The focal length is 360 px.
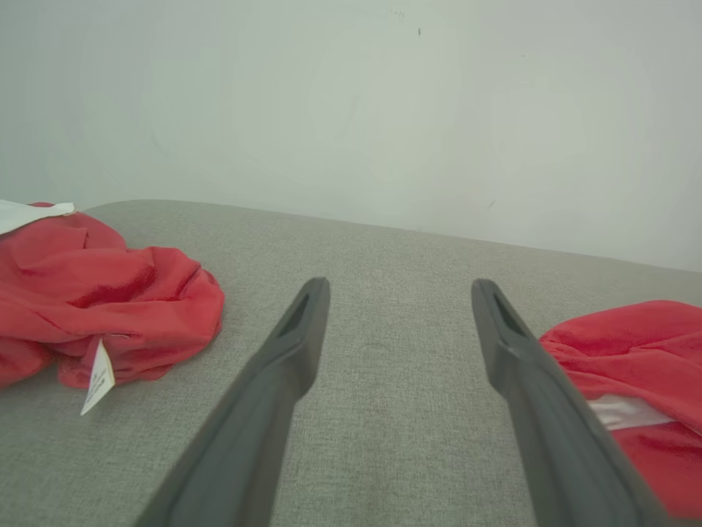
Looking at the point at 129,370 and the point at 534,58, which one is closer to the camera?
the point at 129,370

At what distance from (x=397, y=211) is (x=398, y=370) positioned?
0.454 metres

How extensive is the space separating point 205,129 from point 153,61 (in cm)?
11.7

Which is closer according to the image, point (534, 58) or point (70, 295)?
point (70, 295)

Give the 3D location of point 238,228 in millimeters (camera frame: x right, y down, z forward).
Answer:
(-130, -41, 430)

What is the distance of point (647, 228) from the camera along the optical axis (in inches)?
25.31

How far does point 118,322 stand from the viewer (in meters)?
0.208

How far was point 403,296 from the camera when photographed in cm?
32.3

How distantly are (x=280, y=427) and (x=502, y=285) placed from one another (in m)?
0.333

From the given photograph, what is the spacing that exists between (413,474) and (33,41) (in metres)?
0.792

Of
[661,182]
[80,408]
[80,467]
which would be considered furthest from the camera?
[661,182]

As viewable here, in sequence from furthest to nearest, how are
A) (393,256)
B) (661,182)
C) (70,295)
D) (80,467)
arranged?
(661,182)
(393,256)
(70,295)
(80,467)

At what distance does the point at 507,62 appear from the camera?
0.540m

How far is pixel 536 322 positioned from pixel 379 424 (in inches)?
7.27

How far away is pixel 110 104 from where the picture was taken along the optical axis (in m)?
0.610

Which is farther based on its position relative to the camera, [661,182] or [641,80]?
[661,182]

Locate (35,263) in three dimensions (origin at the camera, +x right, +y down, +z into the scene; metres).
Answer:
(-0.214, 0.000, 0.256)

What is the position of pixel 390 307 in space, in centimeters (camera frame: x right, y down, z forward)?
(3.5, 3.8, 30.8)

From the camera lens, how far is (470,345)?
27.2 cm

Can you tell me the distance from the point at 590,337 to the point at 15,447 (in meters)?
0.358

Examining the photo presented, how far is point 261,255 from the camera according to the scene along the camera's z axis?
14.65 inches

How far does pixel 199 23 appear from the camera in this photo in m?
0.550

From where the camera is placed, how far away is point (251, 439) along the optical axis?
0.064 meters
